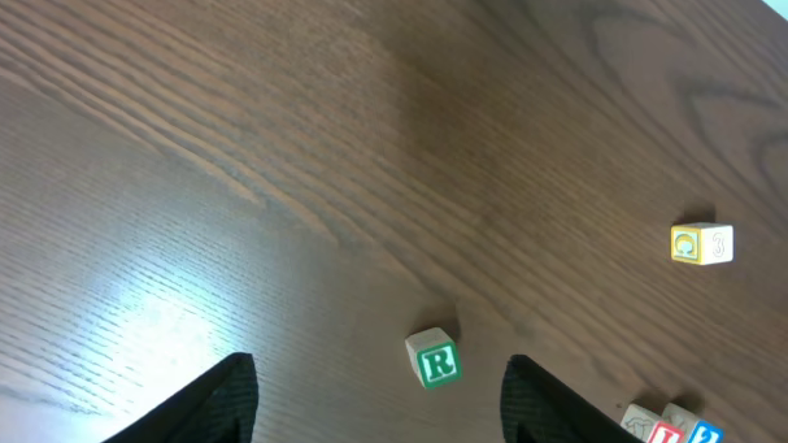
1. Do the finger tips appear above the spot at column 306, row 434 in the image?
yes
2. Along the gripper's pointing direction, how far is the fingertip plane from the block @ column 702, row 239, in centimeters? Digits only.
22.8
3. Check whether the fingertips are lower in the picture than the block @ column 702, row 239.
yes
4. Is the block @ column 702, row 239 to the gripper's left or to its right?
right
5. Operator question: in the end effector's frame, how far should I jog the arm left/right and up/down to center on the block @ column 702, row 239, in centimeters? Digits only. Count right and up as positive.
26.4, -8.5
